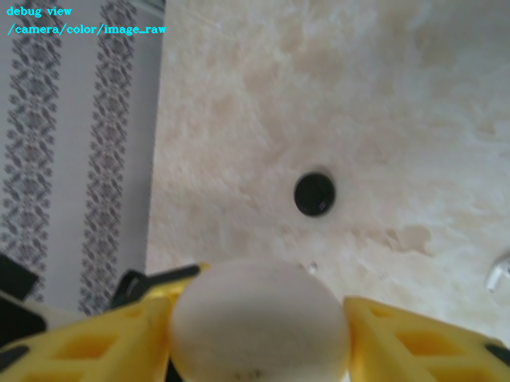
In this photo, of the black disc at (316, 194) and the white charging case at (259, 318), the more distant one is the black disc.
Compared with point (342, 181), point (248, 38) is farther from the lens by 12 centimetres.
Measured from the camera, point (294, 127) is 39 centimetres away.
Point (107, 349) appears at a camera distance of 7 centimetres.
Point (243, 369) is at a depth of 8 centimetres.
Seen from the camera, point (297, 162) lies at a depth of 38 centimetres.
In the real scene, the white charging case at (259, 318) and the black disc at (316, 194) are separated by 27 centimetres, point to point.
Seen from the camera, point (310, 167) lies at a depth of 37 centimetres.
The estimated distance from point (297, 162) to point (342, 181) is 7 centimetres.
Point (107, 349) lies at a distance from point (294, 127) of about 35 centimetres.
